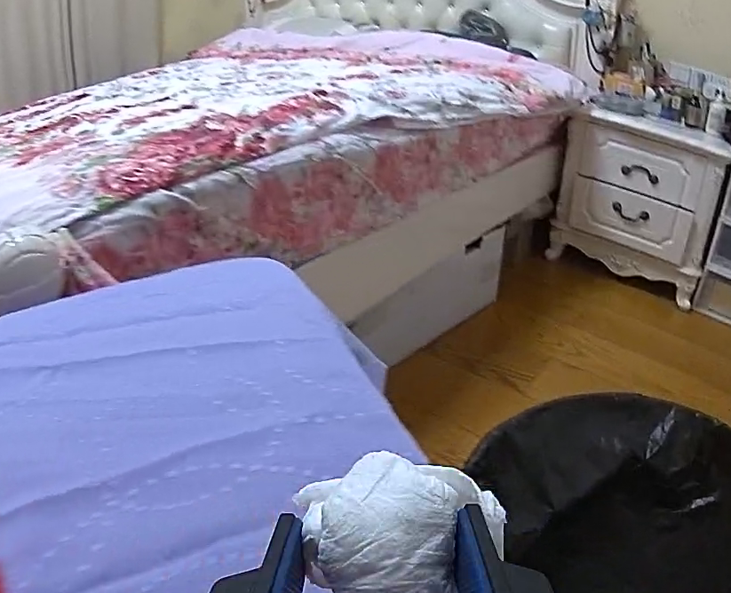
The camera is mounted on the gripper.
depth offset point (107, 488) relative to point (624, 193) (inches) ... -54
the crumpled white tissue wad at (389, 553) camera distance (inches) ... 4
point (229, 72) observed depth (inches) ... 66
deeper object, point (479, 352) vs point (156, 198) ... point (479, 352)
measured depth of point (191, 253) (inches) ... 27
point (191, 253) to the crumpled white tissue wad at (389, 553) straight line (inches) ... 25
